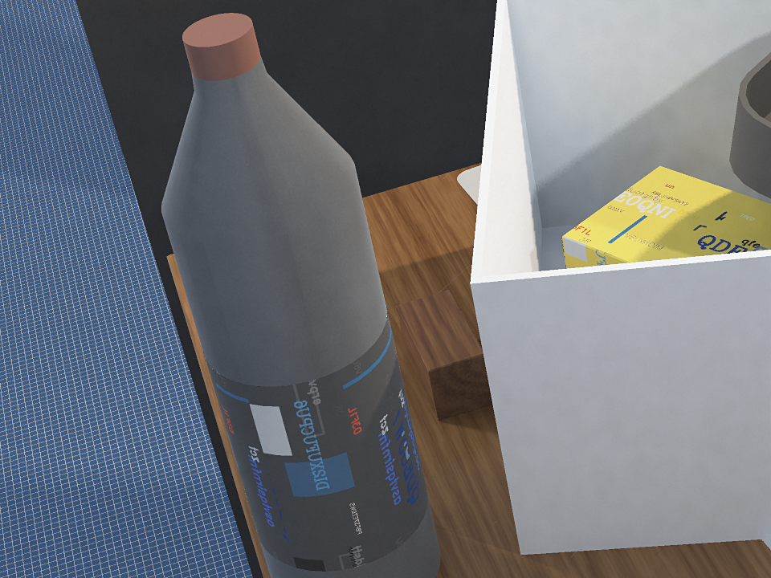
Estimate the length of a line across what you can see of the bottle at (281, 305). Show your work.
True size ≈ 8.6 cm
Edges: (195, 325), (380, 283)
Size in pixels = sqrt((380 - 195)^2 + (325 - 283)^2) = 190 px
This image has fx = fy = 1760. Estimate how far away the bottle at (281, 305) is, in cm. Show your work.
Distance = focal length * true size / size in pixels = 1760 * 8.6 / 190 = 79.7 cm
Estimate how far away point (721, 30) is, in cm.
103.8
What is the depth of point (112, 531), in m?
2.138
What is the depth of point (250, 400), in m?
0.798
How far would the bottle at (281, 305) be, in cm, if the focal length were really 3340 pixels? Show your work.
Distance = focal length * true size / size in pixels = 3340 * 8.6 / 190 = 151.2 cm
